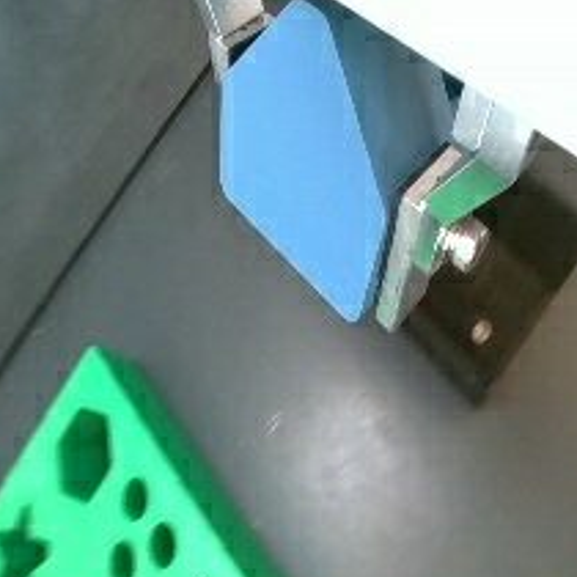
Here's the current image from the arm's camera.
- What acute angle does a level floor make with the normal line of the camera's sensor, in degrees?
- 64°.
